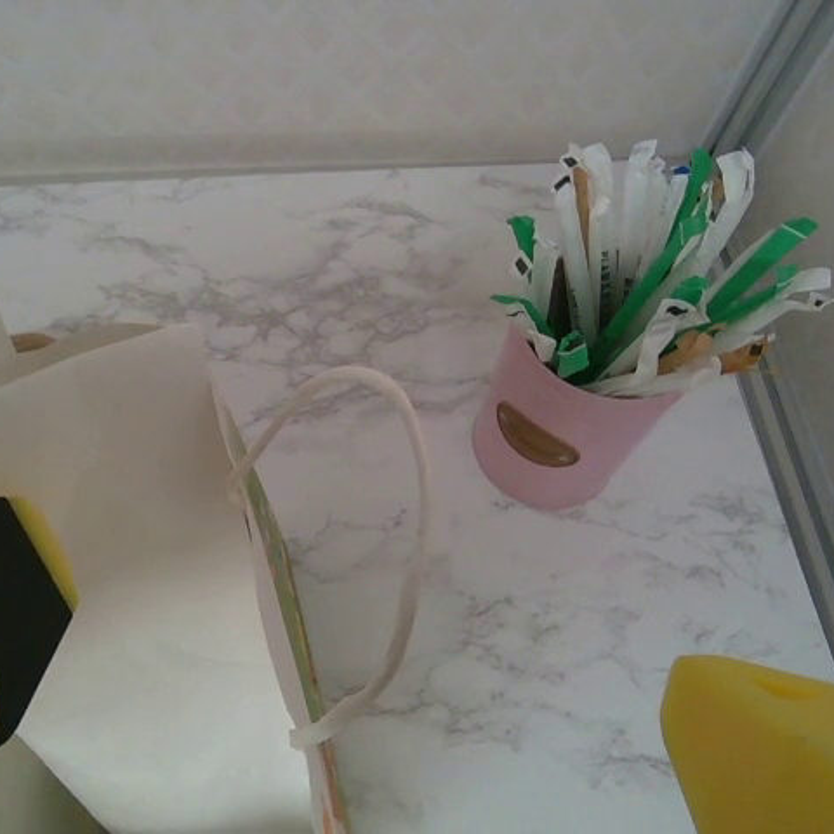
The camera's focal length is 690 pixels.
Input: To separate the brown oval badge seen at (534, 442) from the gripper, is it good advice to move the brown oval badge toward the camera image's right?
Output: yes
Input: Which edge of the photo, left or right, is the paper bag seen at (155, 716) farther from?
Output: right
